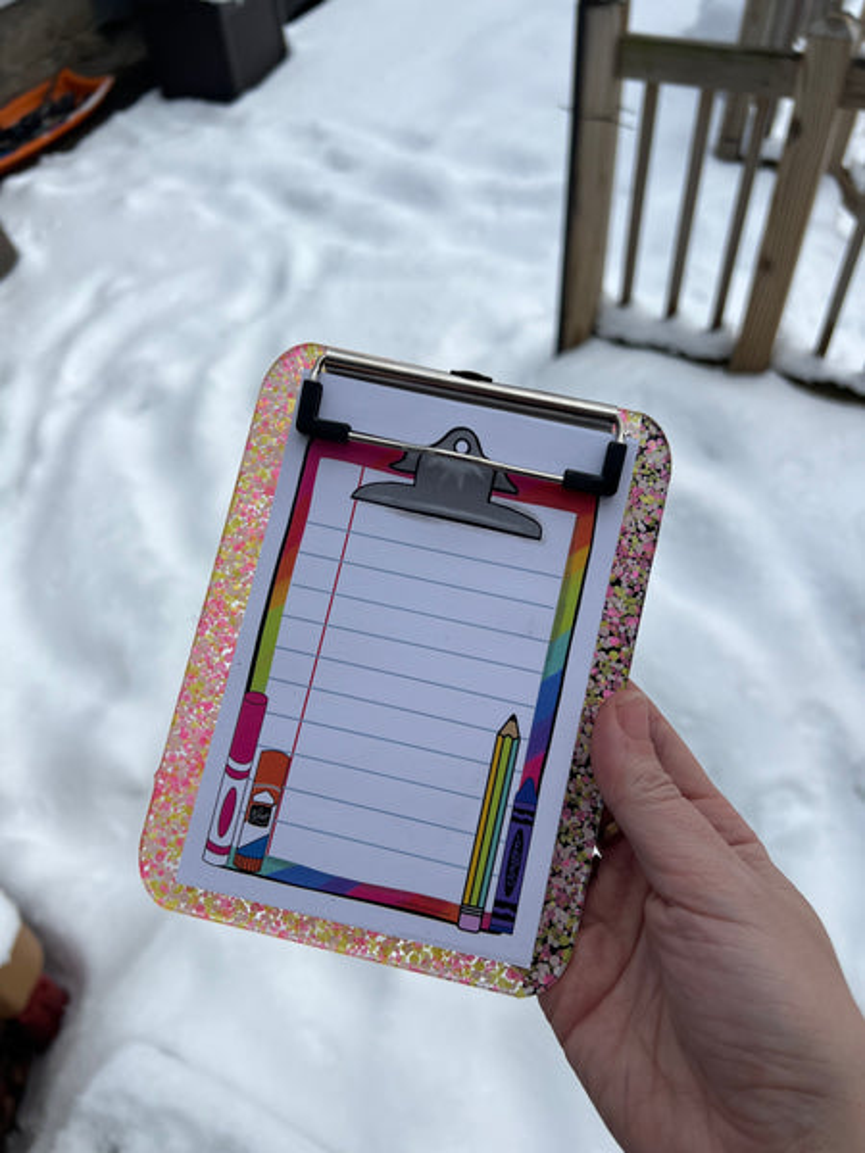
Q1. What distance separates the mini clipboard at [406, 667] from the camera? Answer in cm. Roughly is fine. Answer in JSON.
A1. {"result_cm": 33}

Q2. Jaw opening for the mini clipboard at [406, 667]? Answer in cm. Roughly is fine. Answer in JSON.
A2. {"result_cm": 12}

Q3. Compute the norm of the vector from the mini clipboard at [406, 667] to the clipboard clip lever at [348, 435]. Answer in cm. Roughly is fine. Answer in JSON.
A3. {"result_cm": 7}

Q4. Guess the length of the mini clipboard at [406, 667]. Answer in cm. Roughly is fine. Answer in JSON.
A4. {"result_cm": 18}

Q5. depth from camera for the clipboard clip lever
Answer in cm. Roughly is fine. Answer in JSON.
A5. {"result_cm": 33}

